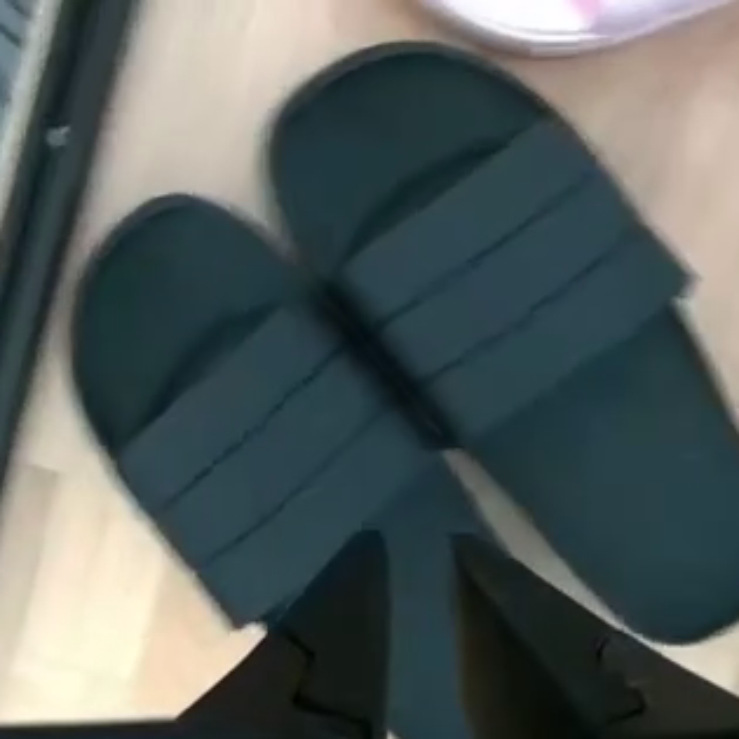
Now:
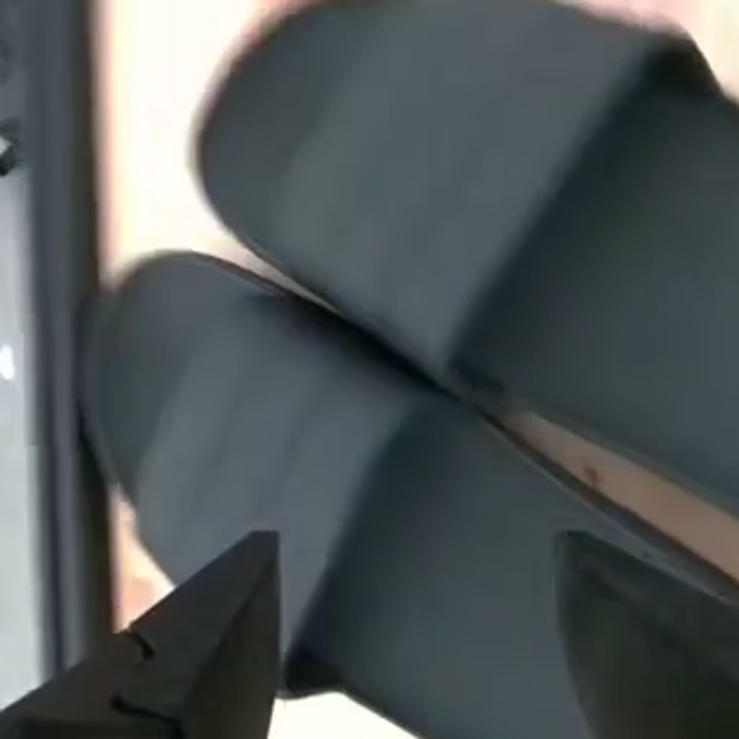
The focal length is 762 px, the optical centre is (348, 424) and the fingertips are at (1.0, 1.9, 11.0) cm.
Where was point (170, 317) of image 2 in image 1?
[204, 276]
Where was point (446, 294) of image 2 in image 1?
[497, 397]
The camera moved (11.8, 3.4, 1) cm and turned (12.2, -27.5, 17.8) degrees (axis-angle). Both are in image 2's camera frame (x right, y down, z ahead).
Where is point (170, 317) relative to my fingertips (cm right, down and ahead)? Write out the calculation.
Same point in image 1: (204, 276)
Lens distortion: small
With the camera's turn undone = (204, 276) rotated by (-12.2, 27.5, -17.8) degrees = (559, 433)
Parallax in x = 559 - 170 = 389 px
Pixels from centre = 559 - 348 = 211 px
Depth = (focal length · move right - pixels from centre · move ahead) / parallax = (762 · 11.8 - 211 · 1) / 389 = (8991.6 - 211) / 389 = 8780.6 / 389 = 22.6 cm
Right of the camera = (x - centre x) · depth / focal length = (170 - 348) · 22.6 / 762 = -5.3 cm
Down from the camera = (y - centre y) · depth / focal length = (317 - 424) · 22.6 / 762 = -3.2 cm
Offset = (right, down, depth) - fingertips = (-5.3, -3.2, 22.6) - (1.0, 1.9, 11.0) = (-6.3, -5.1, 11.6) cm
Between the fingers? no
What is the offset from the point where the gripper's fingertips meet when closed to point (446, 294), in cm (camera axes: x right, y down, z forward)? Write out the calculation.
Same point in image 1: (497, 397)
Lens distortion: small
With the camera's turn undone = (497, 397) rotated by (-12.2, 27.5, -17.8) degrees = (961, 451)
Parallax in x = 961 - 446 = 515 px
Pixels from centre = 961 - 348 = 613 px
Depth = (focal length · move right - pixels from centre · move ahead) / parallax = (762 · 11.8 - 613 · 1) / 515 = (8991.6 - 613) / 515 = 8378.6 / 515 = 16.3 cm
Right of the camera = (x - centre x) · depth / focal length = (446 - 348) · 16.3 / 762 = 2.1 cm
Down from the camera = (y - centre y) · depth / focal length = (294 - 424) · 16.3 / 762 = -2.8 cm
Offset = (right, down, depth) - fingertips = (2.1, -2.8, 16.3) - (1.0, 1.9, 11.0) = (1.1, -4.7, 5.3) cm
Between the fingers? no
